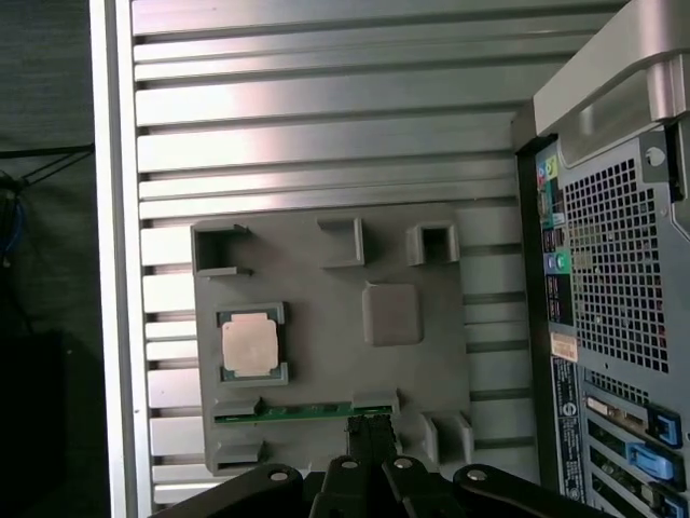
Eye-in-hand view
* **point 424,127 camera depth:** 358 millimeters
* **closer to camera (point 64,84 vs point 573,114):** Point 573,114
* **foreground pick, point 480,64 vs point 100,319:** Point 480,64
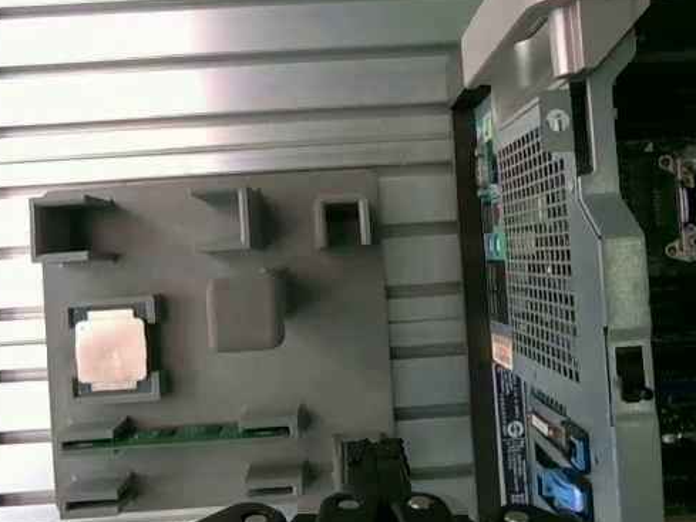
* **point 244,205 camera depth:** 323 millimeters
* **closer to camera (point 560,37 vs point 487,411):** Point 560,37
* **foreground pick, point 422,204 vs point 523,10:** Point 523,10
